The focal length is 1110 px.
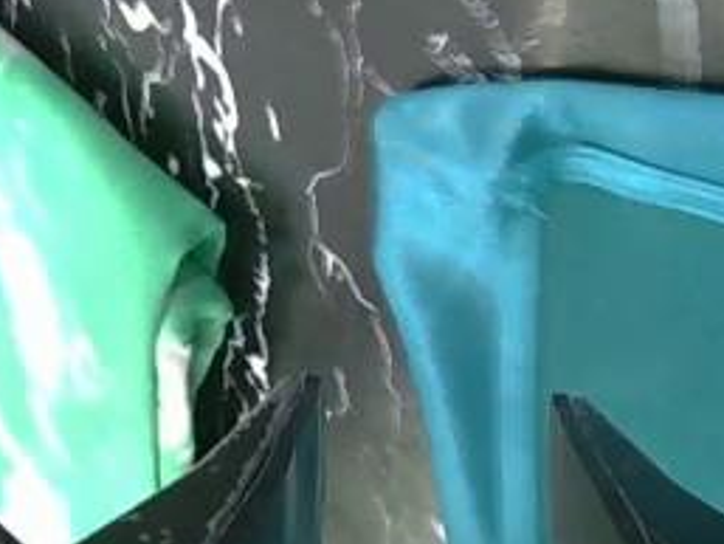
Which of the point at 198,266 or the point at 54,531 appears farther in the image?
the point at 54,531

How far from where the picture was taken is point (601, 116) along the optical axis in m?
0.215

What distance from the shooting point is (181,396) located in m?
0.365

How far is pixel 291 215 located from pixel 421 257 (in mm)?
76

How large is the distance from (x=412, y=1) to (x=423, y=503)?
0.153 metres

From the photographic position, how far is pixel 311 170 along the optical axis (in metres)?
0.303

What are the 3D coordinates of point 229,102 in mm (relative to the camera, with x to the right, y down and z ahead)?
(-37, -48, 318)

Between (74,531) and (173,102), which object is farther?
(74,531)

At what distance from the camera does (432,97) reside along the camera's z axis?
9.61 inches

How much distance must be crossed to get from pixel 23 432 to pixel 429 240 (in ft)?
0.955

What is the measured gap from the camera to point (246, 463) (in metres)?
0.114

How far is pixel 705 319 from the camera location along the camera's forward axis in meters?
0.224

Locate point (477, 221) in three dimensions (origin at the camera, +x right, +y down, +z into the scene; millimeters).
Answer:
(25, -11, 240)

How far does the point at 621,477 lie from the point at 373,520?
0.257 m

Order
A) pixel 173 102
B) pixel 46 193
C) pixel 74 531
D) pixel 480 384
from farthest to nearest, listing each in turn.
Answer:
pixel 74 531 → pixel 46 193 → pixel 173 102 → pixel 480 384

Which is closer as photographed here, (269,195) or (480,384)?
(480,384)

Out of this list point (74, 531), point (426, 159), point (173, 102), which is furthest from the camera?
point (74, 531)

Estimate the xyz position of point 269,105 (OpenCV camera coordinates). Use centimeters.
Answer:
(-2.5, -4.5, 30.5)

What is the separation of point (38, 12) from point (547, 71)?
0.212m

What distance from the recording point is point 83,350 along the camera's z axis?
395 millimetres

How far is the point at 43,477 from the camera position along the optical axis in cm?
48.3

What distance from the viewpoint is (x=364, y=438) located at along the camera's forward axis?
0.340 metres
